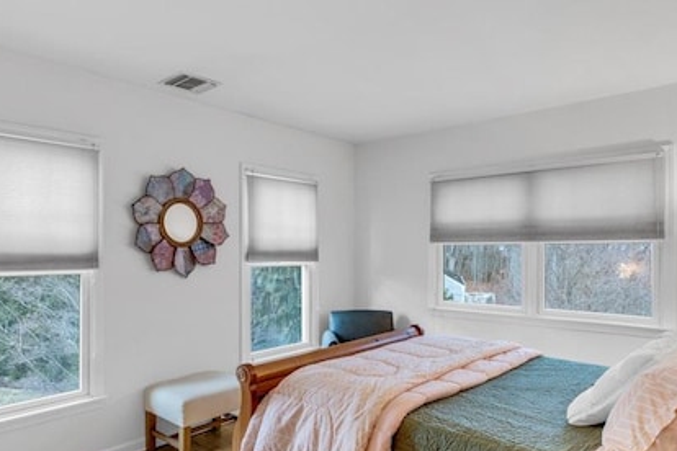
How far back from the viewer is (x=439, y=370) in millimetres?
2445

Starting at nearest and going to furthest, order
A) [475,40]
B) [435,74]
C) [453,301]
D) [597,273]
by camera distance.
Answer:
[475,40] → [435,74] → [597,273] → [453,301]

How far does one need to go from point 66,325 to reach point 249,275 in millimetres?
1422

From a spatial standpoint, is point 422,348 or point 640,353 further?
point 422,348

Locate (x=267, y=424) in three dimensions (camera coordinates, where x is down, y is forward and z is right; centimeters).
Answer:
(90, 215, -32)

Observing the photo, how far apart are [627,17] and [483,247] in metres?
2.21

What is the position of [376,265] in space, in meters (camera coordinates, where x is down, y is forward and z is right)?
(0.41, 4.86, 0.37)

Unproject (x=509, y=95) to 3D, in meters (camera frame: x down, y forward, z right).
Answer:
(-0.92, 3.55, 1.20)

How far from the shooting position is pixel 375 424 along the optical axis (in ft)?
6.27

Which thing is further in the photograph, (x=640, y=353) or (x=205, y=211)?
(x=205, y=211)

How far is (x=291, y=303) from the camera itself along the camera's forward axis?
451 centimetres

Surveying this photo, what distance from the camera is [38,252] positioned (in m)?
2.70

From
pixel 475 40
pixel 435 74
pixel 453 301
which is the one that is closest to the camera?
pixel 475 40

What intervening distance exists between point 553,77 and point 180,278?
285 cm

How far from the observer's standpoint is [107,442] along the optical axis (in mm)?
2984

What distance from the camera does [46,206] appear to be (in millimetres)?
2755

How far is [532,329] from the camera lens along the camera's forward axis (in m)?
3.90

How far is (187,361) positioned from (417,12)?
2.72 meters

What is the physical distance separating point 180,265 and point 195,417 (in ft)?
3.47

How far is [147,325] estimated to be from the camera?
323 cm

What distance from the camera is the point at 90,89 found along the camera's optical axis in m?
3.01

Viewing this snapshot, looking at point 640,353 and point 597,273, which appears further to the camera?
point 597,273

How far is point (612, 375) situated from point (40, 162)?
306 centimetres
